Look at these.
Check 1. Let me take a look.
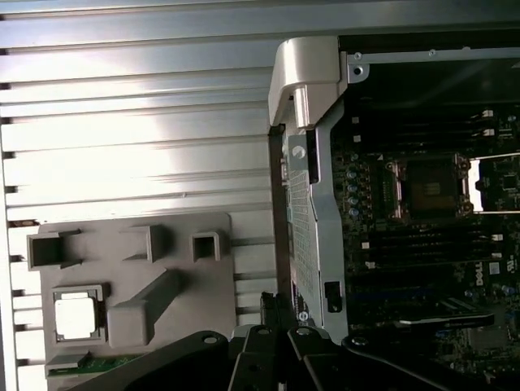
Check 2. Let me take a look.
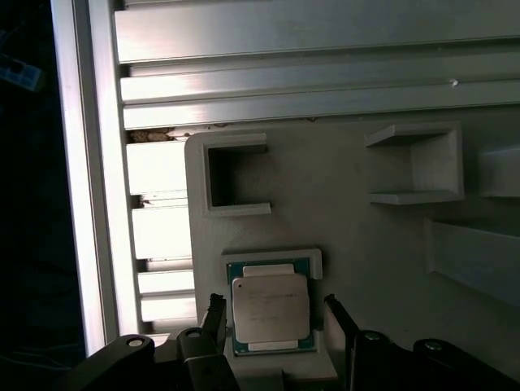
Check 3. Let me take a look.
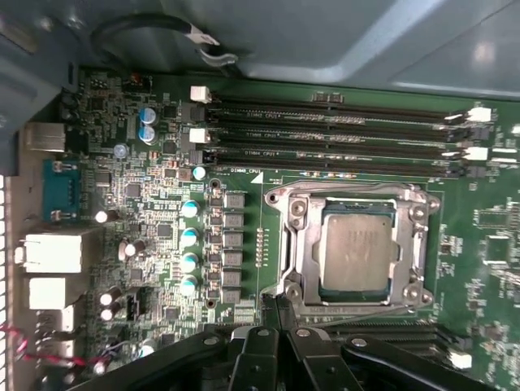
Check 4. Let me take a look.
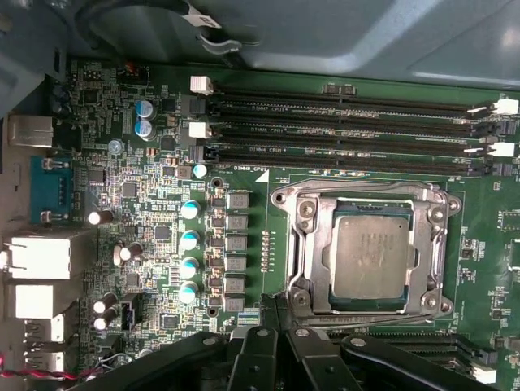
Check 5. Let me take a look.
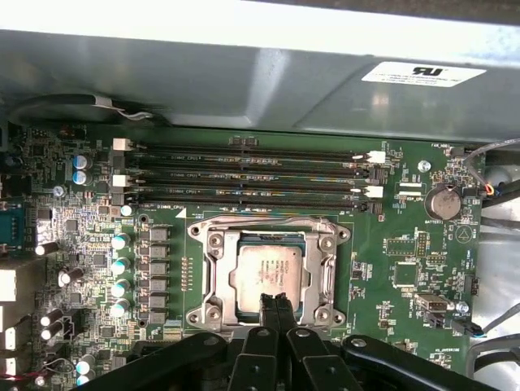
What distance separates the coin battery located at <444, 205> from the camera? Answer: 0.210 m
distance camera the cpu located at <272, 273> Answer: 0.202 m
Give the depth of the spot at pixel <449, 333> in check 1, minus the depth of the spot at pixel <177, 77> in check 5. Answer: 0.236 m
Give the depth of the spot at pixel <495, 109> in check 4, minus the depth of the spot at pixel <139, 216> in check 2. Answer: -0.039 m
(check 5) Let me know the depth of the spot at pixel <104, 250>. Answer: 0.200 m
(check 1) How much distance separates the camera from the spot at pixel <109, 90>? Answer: 0.371 m
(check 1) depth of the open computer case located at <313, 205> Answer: 0.216 m
